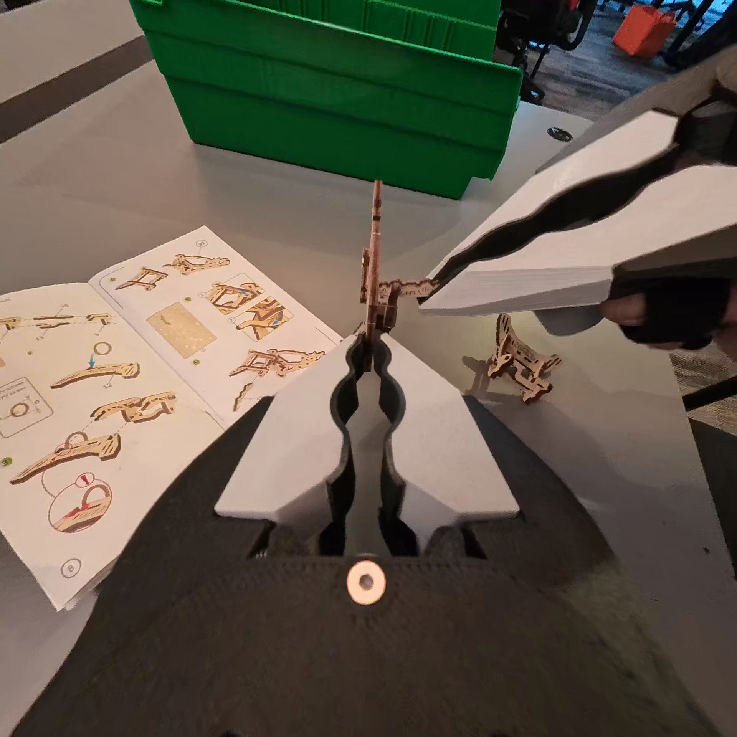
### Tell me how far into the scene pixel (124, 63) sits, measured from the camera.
346 millimetres from the camera.

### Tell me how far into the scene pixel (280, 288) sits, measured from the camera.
222 millimetres from the camera.

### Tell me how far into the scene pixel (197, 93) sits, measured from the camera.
254 millimetres from the camera.

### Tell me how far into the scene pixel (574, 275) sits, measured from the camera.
96 millimetres from the camera.

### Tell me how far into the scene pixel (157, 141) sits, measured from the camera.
286 millimetres from the camera.

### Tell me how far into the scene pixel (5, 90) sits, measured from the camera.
293 millimetres from the camera.

